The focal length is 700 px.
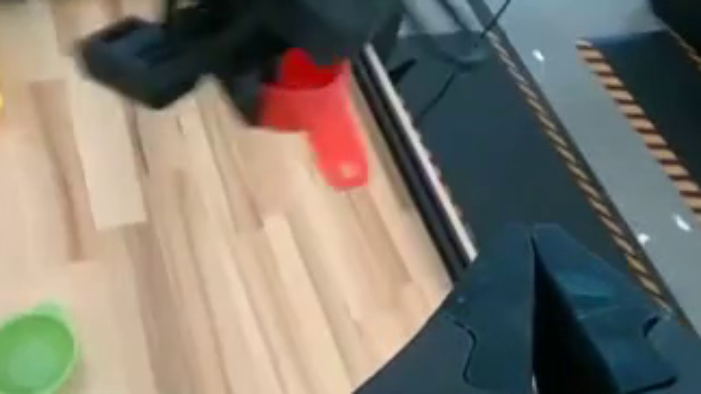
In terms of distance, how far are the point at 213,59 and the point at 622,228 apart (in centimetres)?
174.5

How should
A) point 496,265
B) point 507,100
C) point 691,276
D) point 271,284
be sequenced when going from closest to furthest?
1. point 496,265
2. point 271,284
3. point 691,276
4. point 507,100

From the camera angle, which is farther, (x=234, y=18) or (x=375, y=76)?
(x=375, y=76)

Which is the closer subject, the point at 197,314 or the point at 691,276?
the point at 197,314

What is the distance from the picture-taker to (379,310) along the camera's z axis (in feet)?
2.17

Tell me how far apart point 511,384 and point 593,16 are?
2636 millimetres

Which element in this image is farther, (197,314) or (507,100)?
(507,100)

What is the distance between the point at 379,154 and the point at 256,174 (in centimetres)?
13.4

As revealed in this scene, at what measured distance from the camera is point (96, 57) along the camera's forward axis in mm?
356

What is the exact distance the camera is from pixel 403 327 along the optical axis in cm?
65.8

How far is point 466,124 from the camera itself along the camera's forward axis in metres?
1.99

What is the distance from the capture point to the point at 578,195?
193.2 cm

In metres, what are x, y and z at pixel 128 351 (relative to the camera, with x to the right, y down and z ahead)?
(-0.168, 0.118, 0.597)

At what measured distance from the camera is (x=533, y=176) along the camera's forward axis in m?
1.94

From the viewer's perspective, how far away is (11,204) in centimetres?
64.5

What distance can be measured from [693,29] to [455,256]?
2202 mm

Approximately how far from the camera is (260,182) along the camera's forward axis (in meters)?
0.71

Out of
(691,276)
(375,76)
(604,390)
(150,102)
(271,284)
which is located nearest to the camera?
(604,390)

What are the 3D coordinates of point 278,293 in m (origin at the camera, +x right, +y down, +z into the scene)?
(-0.060, 0.083, 0.650)

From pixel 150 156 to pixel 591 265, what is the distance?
0.65 meters

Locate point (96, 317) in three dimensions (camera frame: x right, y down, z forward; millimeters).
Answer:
(-196, 92, 606)

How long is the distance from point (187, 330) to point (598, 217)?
1532 mm

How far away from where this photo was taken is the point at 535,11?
237.2cm
